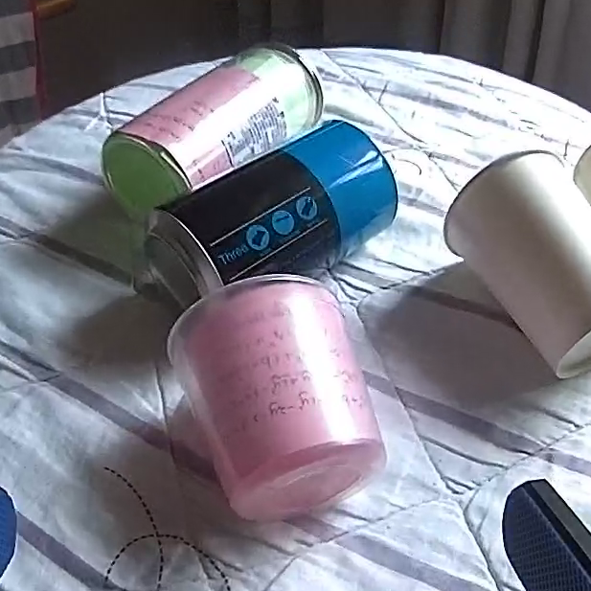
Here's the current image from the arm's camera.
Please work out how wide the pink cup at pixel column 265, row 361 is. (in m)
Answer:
0.058 m.
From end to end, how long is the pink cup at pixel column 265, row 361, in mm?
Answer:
84 mm.
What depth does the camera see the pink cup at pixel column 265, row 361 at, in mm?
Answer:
191 mm.
